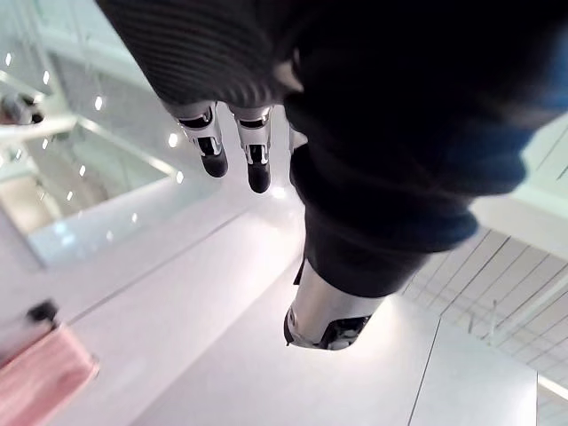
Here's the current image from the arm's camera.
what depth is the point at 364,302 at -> 12.3cm
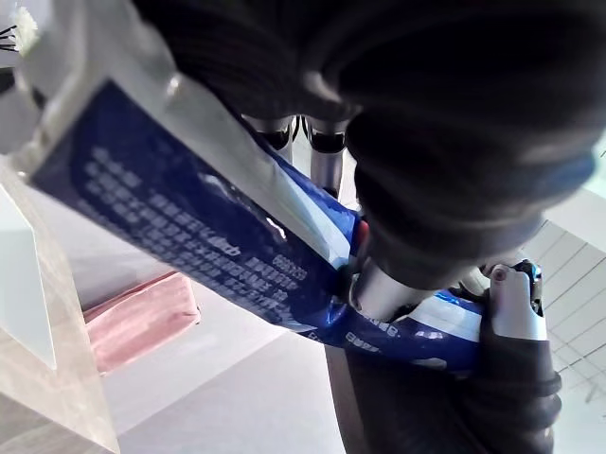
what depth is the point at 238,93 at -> 7.1cm
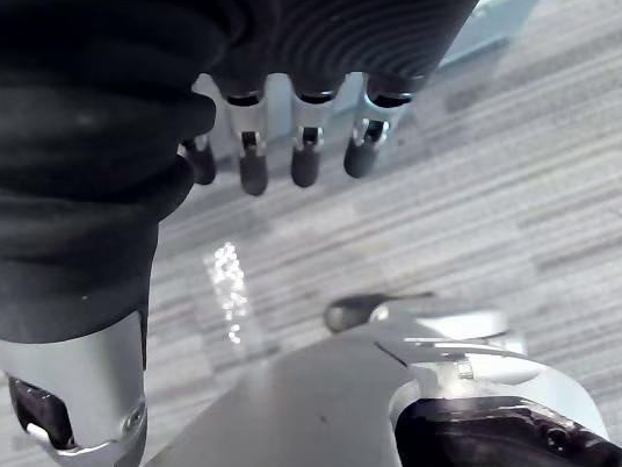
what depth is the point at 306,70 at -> 8.6cm
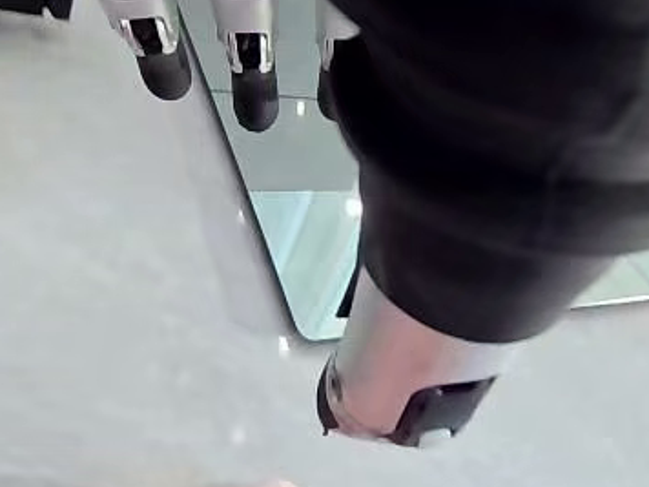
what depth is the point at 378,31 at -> 6.6cm
